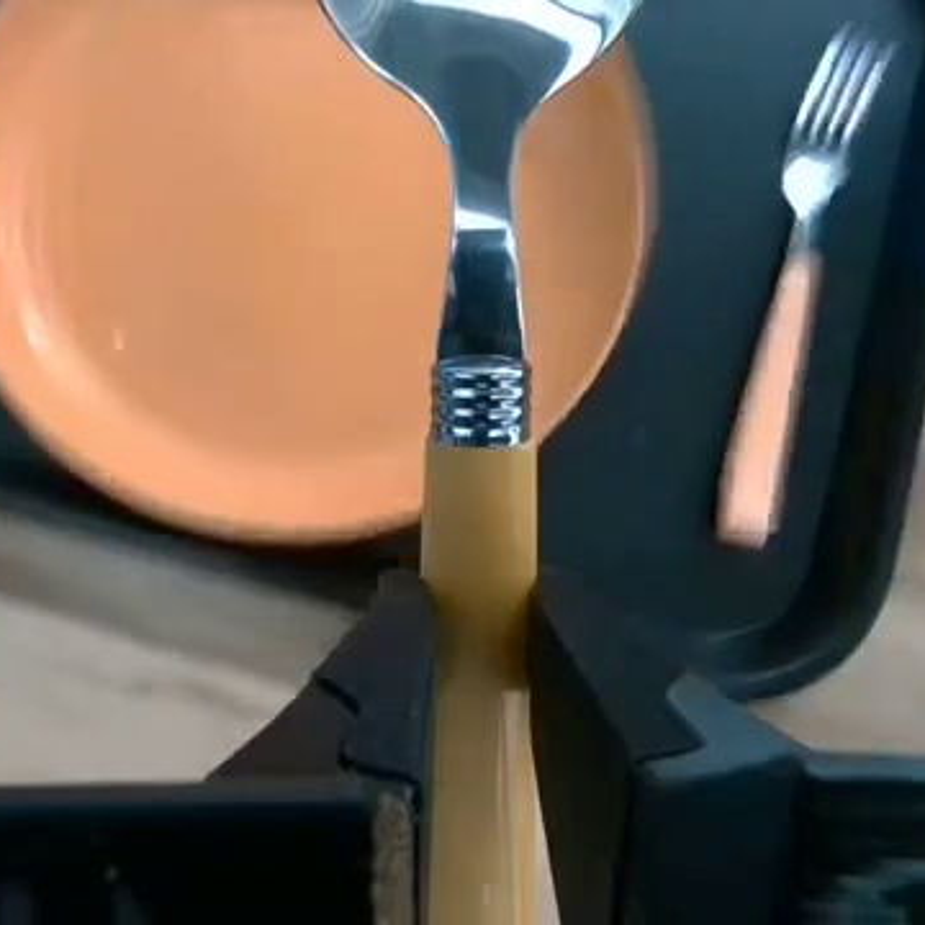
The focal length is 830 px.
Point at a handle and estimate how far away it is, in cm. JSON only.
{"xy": [764, 432], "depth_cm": 31.2}
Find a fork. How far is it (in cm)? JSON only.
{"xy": [844, 88], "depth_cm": 34.2}
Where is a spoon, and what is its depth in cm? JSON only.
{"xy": [476, 55], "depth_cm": 10.1}
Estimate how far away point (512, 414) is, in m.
0.094
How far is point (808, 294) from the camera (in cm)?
32.3
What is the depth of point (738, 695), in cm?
30.2
